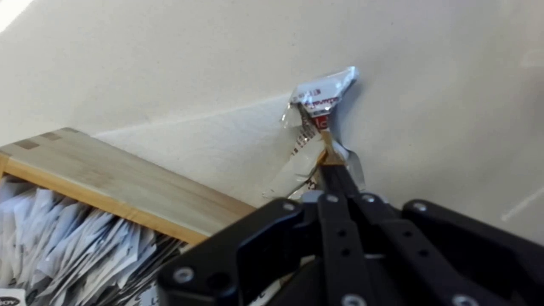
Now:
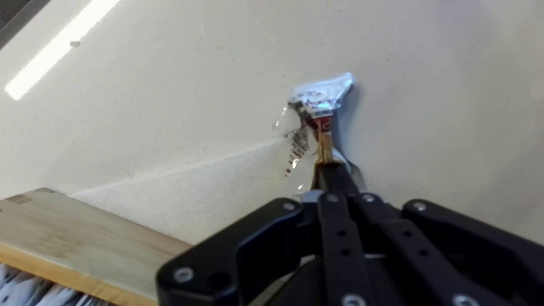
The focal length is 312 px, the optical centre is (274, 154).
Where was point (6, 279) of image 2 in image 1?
[54, 203]
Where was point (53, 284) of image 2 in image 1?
[93, 209]
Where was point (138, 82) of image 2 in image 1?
[157, 31]
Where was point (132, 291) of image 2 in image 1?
[162, 218]
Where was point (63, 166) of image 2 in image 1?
[85, 108]
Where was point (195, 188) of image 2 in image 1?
[208, 135]
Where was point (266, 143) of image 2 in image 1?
[275, 97]
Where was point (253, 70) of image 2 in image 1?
[267, 26]
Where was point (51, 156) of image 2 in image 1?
[74, 98]
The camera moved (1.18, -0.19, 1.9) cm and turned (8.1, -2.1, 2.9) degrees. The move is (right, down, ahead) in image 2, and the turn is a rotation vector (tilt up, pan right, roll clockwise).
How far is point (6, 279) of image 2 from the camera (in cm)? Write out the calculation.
In image 1: (54, 203)
Lens distortion: small
Corrected for the turn = (54, 203) rotated by (-8.1, 2.1, -2.9) degrees = (67, 259)
Disparity in x = 67 - 6 = 61 px
Pixels from centre = 67 - 274 = -207 px
Depth = (focal length × move right - pixels from centre × move ahead) / disparity = (312 × 1.18 - (-207) × 1.9) / 61 = (368.16 - (-393.3)) / 61 = 761.46 / 61 = 12.5 cm
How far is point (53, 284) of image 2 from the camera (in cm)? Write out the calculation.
In image 1: (93, 209)
Lens distortion: small
Corrected for the turn = (93, 209) rotated by (-8.1, 2.1, -2.9) degrees = (106, 263)
Disparity in x = 106 - 53 = 53 px
Pixels from centre = 106 - 274 = -168 px
Depth = (focal length × move right - pixels from centre × move ahead) / disparity = (312 × 1.18 - (-168) × 1.9) / 53 = (368.16 - (-319.2)) / 53 = 687.36 / 53 = 13.0 cm
